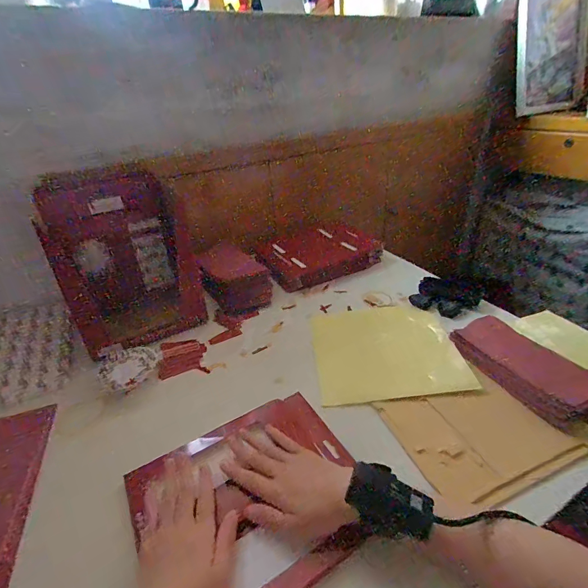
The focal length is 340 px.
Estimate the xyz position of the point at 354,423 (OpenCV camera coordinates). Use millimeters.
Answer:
(80, 171, 453)

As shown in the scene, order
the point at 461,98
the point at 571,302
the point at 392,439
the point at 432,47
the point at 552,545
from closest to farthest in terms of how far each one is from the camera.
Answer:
1. the point at 552,545
2. the point at 392,439
3. the point at 432,47
4. the point at 461,98
5. the point at 571,302

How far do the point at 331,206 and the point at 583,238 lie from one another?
3.221ft

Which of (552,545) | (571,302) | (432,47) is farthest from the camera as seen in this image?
(571,302)

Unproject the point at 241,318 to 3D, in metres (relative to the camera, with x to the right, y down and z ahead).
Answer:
(-0.101, 0.047, 0.660)

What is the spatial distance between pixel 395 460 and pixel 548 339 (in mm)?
391

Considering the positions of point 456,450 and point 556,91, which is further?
point 556,91

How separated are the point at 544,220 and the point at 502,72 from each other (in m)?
0.534

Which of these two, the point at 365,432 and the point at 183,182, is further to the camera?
the point at 183,182

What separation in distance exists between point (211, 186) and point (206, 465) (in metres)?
0.556

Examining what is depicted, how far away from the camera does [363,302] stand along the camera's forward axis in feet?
2.311

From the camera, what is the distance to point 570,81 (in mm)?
1195

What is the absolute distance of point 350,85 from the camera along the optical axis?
0.939m

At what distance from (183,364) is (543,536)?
1.567ft

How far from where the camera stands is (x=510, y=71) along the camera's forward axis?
1.114 meters

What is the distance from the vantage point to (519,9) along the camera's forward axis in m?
1.063

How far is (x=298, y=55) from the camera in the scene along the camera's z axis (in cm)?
81.7

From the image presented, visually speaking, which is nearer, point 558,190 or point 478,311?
point 478,311

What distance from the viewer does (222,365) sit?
1.828 ft

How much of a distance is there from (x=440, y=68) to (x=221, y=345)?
1063 mm

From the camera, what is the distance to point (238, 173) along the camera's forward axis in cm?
77.5

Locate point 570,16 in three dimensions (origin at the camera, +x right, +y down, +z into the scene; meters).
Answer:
(0.934, -0.936, 1.159)

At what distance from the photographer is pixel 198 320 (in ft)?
2.095
